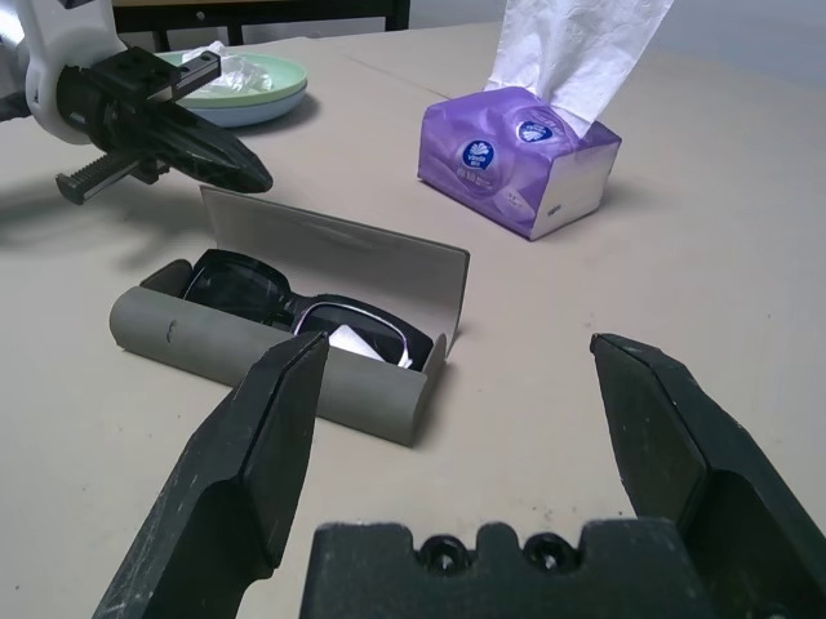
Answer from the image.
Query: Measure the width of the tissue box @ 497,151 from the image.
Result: 8.9 centimetres
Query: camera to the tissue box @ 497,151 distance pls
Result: 35.8 centimetres
